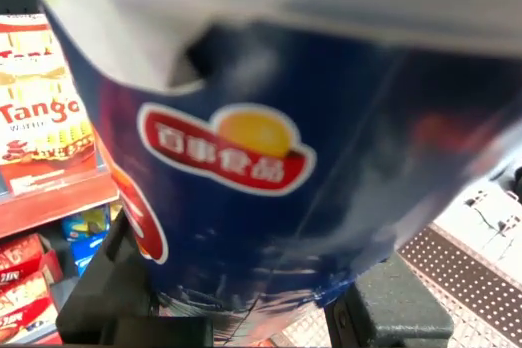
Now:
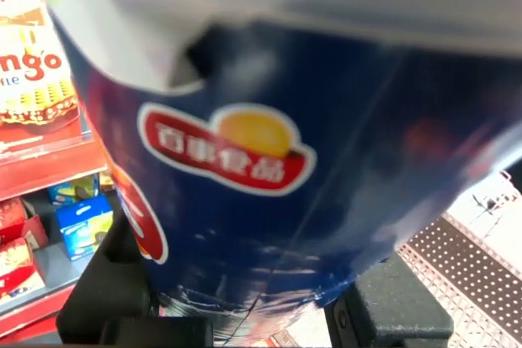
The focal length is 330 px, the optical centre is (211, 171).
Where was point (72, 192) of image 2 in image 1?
[85, 228]
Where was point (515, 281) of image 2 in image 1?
[511, 289]
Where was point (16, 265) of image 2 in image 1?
[34, 297]
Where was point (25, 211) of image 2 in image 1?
[42, 247]
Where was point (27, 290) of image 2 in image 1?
[43, 324]
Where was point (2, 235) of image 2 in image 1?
[21, 270]
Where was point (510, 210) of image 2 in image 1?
out of view
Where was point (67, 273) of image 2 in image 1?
hidden
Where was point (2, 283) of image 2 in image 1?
[20, 316]
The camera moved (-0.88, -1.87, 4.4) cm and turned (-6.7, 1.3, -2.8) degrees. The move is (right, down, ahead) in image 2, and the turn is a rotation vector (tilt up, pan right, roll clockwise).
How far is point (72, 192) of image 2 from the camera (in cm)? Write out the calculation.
Match in image 1: (85, 228)
Lens distortion: small
With the camera's turn undone = (85, 228) rotated by (6.7, -1.3, 2.8) degrees = (76, 183)
Parallax in y = 183 - 192 = -9 px, too small to triangulate
Estimated depth: about 69.0 cm
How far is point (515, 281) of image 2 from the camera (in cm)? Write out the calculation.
Match in image 1: (511, 289)
Lens distortion: small
With the camera's turn undone = (511, 289) rotated by (6.7, -1.3, 2.8) degrees = (483, 259)
Parallax in x = 483 - 515 = -32 px
Pixels from centre = 483 - 211 = 272 px
Depth = (focal length * move right - pixels from centre * move ahead) / parallax = (330 * (-0.88) - 272 * 4.4) / (-32) = (-290.4 - 1196.8) / (-32) = -1487.2 / (-32) = 46.5 cm
